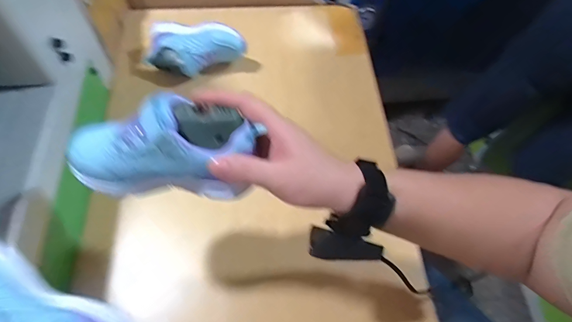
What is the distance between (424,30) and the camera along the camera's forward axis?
4.376 feet

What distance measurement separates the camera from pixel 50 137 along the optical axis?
1.493ft

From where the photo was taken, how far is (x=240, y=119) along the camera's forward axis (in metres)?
0.32

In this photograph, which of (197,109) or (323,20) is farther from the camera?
(323,20)

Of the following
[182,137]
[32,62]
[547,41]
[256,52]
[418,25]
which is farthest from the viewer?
[418,25]

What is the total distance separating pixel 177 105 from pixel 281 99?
1.191 ft

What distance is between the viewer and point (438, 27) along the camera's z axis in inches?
50.88

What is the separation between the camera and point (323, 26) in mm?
748

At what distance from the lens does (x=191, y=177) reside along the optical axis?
1.080ft

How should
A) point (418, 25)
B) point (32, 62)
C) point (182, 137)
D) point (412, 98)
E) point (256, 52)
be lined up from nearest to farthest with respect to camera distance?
point (182, 137)
point (32, 62)
point (256, 52)
point (418, 25)
point (412, 98)

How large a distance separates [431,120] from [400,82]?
0.22 meters

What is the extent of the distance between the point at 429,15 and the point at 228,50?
91.6 cm

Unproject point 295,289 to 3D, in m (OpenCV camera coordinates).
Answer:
(0.012, 0.166, 0.481)

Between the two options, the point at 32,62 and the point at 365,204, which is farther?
the point at 32,62

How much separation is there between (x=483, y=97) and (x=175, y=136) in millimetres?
894

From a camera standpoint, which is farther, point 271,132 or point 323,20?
point 323,20

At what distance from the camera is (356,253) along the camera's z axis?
35.9cm

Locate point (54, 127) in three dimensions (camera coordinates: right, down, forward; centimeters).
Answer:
(-28.8, -4.1, 46.2)

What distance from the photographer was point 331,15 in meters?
0.76

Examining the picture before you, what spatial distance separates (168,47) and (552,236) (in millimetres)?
596

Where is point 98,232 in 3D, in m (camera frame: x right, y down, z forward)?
(-0.262, 0.100, 0.518)

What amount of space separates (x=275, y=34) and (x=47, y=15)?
0.39 meters

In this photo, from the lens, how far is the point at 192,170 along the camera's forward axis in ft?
1.06
